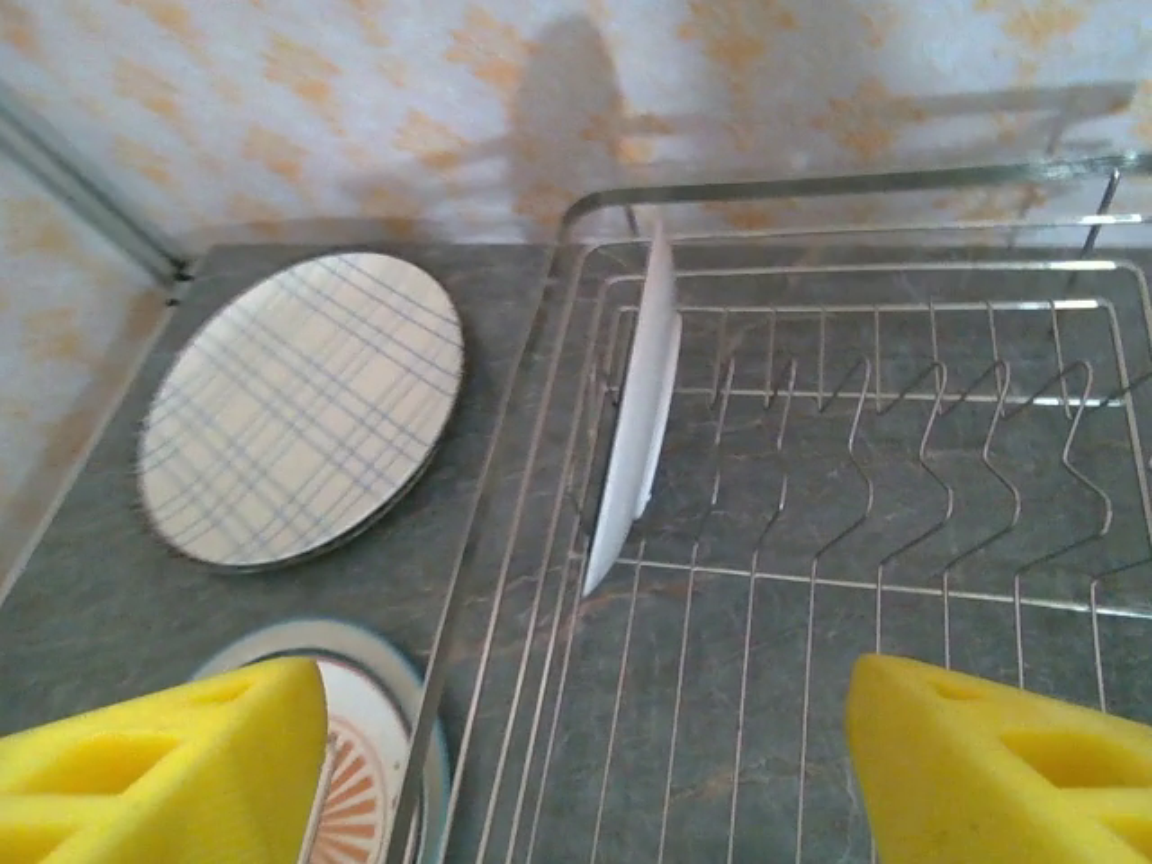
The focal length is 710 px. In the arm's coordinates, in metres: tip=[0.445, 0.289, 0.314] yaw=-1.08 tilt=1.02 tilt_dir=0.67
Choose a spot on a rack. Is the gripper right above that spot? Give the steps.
Rack: pixel (810, 186)
Where the gripper would land: (758, 801)
Error right in the picture ≈ 0.071 m
Error up in the picture ≈ 0.279 m
Picture right, in the arm's axes = (cos(yaw), sin(yaw)) = (cos(-1.08), sin(-1.08)) = (0.471, -0.882)
Picture up, in the arm's axes = (-sin(yaw), cos(yaw)) = (0.882, 0.471)
Move = error right × picture right + error up × picture up = 0.071 × (0.471, -0.882) + 0.279 × (0.882, 0.471) = (0.280, 0.069) m
New position = tip + move = (0.445, 0.289) + (0.280, 0.069) = (0.725, 0.358) m
Length of the move = √(0.280² + 0.069²) = 0.288 m
Lined up (within 0.02 m)? 0.288 ≥ 0.02, so no
